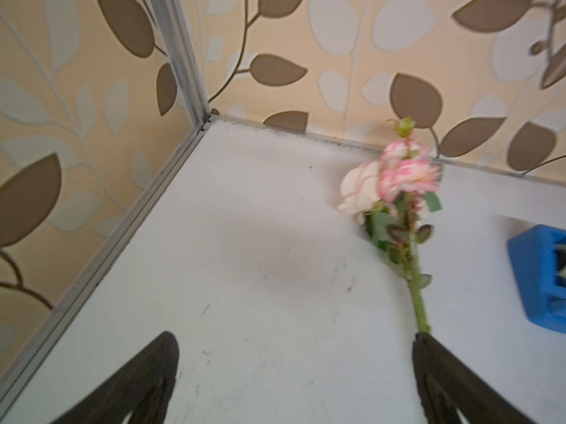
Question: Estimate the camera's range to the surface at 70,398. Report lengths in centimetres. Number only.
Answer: 26.4

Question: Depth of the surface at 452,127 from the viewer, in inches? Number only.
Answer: 16.2

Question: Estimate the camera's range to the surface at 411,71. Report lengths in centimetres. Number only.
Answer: 37.1

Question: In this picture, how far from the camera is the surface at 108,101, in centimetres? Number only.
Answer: 34.7

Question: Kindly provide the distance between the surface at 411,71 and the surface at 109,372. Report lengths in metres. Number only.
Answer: 0.562

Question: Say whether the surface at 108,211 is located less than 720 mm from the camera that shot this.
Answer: yes

